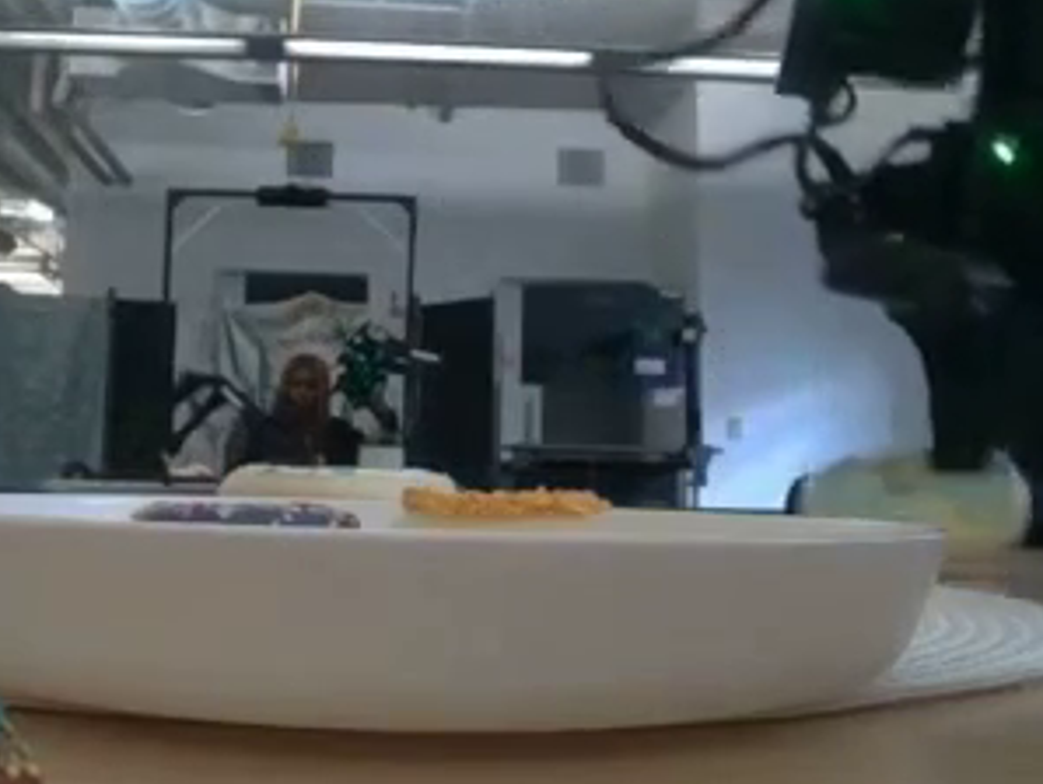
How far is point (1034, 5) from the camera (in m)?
0.419
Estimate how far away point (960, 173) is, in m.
0.448
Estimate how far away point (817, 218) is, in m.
0.475
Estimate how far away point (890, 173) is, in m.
0.463
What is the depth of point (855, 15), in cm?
43.2
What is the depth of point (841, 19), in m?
0.434
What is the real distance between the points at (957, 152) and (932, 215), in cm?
2.8
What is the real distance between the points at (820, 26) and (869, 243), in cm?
9.3
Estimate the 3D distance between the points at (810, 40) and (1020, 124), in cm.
8.2
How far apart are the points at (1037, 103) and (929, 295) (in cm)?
9.7
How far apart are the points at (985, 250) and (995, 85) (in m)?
0.081
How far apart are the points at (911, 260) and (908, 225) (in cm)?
7.6
